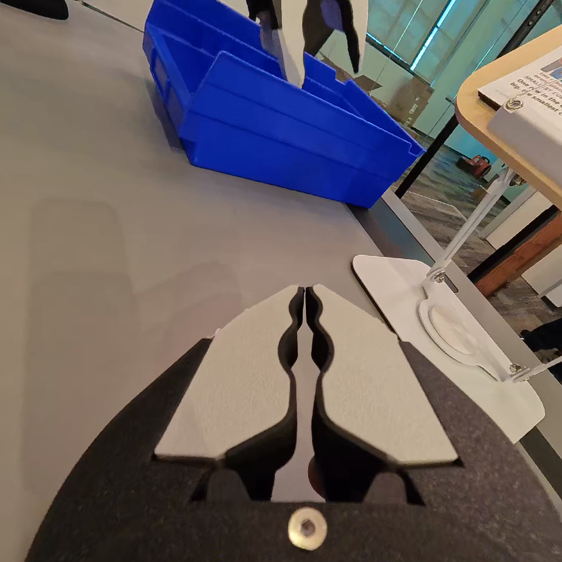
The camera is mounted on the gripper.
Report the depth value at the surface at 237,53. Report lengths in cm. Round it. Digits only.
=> 45
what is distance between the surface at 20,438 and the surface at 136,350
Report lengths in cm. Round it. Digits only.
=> 6
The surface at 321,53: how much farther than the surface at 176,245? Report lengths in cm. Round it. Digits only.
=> 430
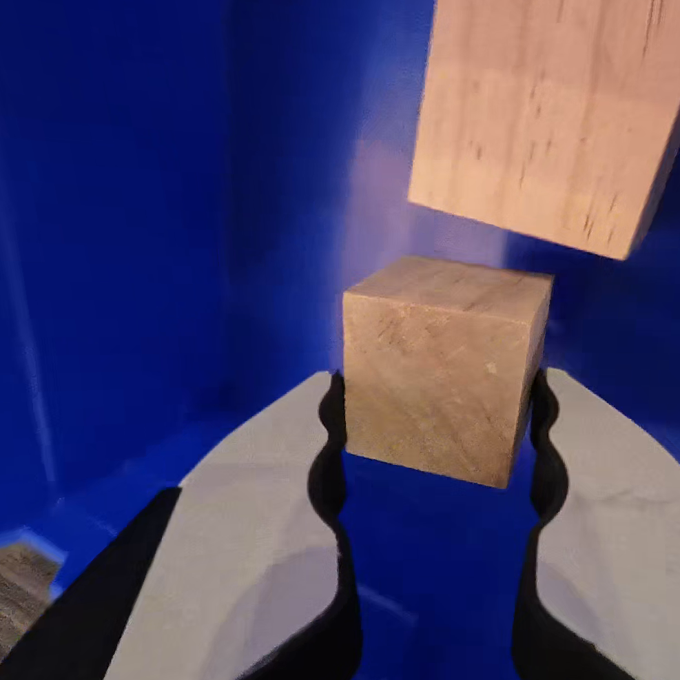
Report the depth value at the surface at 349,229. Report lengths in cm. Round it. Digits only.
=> 20
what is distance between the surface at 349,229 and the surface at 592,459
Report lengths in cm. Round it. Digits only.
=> 13
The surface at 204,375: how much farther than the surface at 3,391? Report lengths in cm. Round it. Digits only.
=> 6
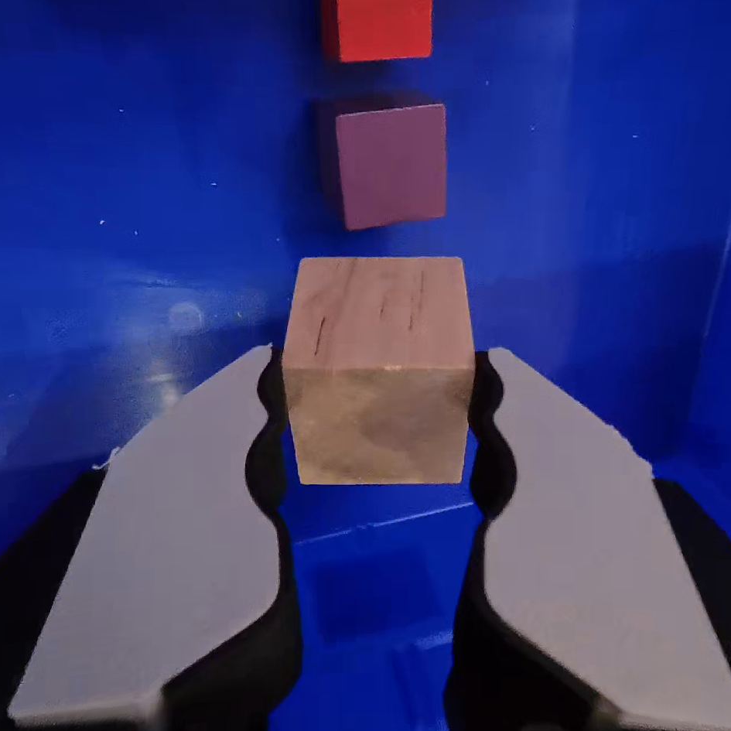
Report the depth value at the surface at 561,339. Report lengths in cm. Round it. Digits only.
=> 21
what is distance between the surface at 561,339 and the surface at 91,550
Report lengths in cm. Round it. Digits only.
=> 17
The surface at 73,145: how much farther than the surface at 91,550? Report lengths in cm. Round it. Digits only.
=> 7
